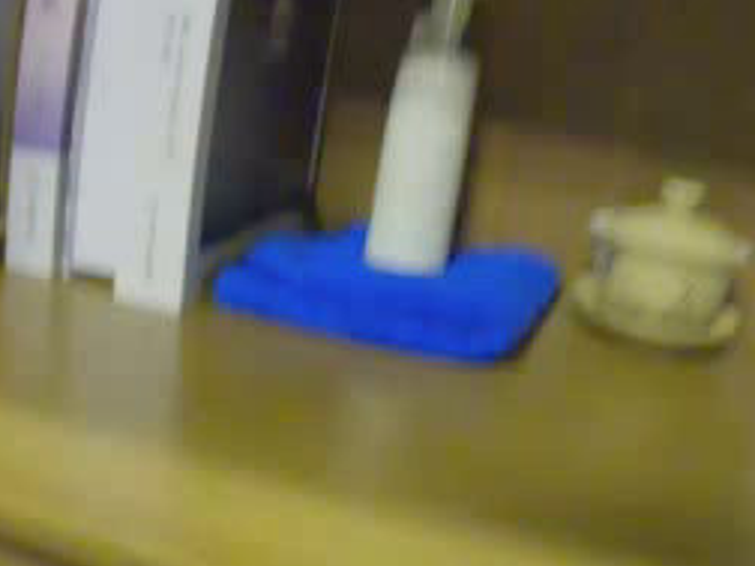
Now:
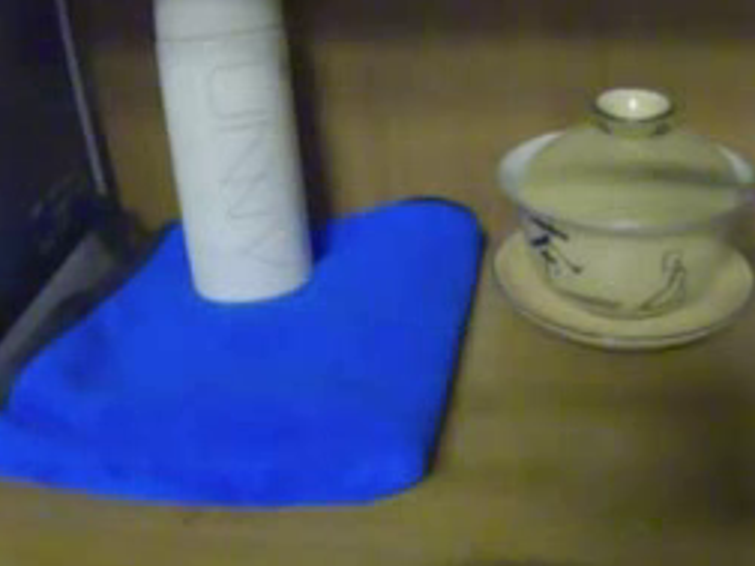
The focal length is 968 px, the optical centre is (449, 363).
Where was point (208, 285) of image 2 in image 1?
[376, 253]
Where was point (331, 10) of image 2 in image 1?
[499, 103]
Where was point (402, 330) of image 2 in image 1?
[502, 292]
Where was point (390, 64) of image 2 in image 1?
[527, 149]
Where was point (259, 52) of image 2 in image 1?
[457, 110]
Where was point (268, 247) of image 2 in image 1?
[425, 237]
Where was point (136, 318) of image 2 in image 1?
[327, 252]
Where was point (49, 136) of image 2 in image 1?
[299, 131]
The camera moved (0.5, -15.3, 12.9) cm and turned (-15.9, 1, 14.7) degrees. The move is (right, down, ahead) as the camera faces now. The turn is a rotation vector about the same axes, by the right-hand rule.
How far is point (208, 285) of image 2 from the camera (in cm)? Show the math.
Match in image 1: (376, 253)
Lens distortion: too large to triangulate
Depth ≈ 32.3 cm
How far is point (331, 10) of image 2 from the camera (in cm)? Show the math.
Match in image 1: (499, 103)
Lens distortion: too large to triangulate
Depth ≈ 31.7 cm
